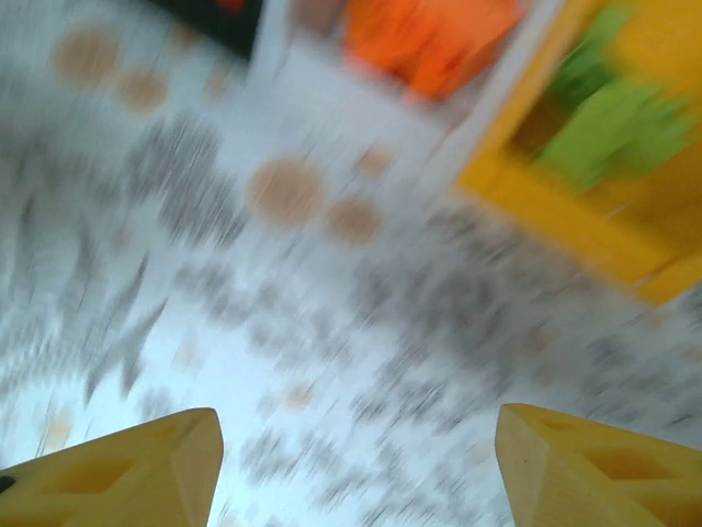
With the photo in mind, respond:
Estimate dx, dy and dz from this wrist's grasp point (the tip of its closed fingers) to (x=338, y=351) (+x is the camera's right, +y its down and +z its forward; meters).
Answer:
(-0.010, 0.011, 0.133)

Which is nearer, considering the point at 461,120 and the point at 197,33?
the point at 461,120

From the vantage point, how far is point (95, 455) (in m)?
0.071

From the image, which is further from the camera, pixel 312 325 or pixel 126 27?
pixel 126 27

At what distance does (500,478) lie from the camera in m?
0.217

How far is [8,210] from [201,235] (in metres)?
0.107

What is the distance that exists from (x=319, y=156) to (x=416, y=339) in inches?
4.60

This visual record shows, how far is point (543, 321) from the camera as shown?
0.769 ft

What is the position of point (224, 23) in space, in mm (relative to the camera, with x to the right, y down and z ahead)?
(-66, -122, 216)

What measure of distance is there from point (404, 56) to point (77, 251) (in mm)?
203

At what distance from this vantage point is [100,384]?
217 millimetres

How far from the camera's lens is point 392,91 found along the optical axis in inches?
8.16

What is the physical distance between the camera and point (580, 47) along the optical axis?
0.734ft

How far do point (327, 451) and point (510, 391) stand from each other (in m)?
0.101

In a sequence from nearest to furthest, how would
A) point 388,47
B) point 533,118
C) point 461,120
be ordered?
point 461,120, point 388,47, point 533,118

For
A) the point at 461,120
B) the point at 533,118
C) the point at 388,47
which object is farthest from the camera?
the point at 533,118

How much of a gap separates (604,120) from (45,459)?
0.243 metres

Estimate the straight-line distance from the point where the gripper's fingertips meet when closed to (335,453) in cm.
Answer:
13.7

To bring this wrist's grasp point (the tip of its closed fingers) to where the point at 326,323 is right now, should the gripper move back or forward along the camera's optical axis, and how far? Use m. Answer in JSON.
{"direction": "forward", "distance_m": 0.135}

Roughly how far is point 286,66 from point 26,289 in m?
0.180

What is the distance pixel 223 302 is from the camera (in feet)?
0.749

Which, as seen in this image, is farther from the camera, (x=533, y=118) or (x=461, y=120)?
(x=533, y=118)

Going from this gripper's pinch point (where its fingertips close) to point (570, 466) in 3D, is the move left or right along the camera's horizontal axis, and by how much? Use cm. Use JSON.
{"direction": "right", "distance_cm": 3.2}

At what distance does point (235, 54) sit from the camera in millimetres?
222

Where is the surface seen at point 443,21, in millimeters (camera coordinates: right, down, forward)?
(41, -110, 193)

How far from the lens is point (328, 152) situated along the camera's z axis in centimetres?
24.8

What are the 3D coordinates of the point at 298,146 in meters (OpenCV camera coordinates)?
(-0.032, -0.067, 0.248)
